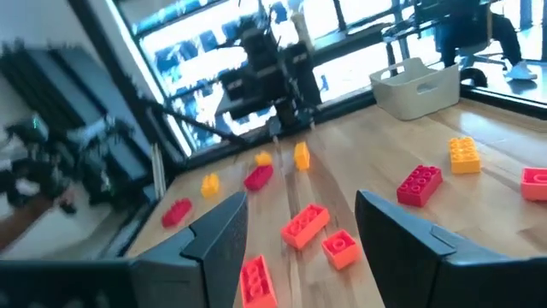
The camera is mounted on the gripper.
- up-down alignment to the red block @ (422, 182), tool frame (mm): 101 down
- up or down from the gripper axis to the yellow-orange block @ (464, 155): down
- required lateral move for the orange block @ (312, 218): right
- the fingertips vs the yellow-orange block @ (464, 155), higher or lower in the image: lower
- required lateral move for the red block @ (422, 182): right
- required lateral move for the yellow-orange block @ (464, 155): right
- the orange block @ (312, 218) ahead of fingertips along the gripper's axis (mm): 222
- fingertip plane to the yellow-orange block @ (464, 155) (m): 0.26
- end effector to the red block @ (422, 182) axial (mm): 222
